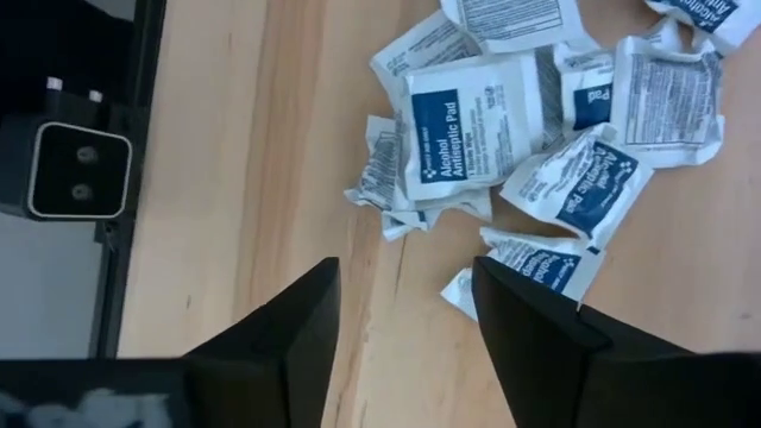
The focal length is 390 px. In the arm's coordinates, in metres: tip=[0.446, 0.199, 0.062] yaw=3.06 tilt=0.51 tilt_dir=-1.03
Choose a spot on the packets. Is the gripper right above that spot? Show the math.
Packets: pixel (500, 119)
Going straight down, the gripper lands at: (449, 262)
Offset right in the image ≈ 0.023 m
Offset up in the image ≈ 0.059 m
Image right, in the arm's axes = (cos(yaw), sin(yaw)) = (cos(3.06), sin(3.06)) = (-0.997, 0.082)
Image up, in the arm's axes = (-sin(yaw), cos(yaw)) = (-0.082, -0.997)
Move = offset right × image right + offset up × image up = 0.023 × (-0.997, 0.082) + 0.059 × (-0.082, -0.997) = (-0.028, -0.057) m
Target = tip + move = (0.446, 0.199) + (-0.028, -0.057) = (0.418, 0.142) m
Distance to move = √((-0.028)² + (-0.057)²) = 0.064 m
Lined up (within 0.02 m)? 0.064 ≥ 0.02, so no
